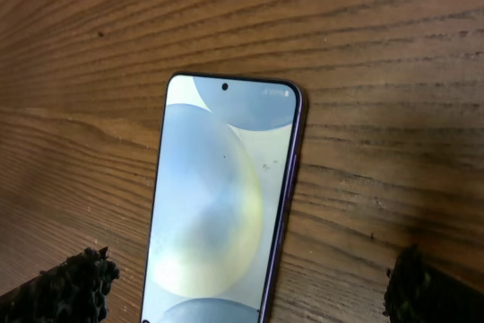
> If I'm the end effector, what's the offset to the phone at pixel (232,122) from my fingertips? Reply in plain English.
Should be 9 mm to the left, 32 mm up and 55 mm forward.
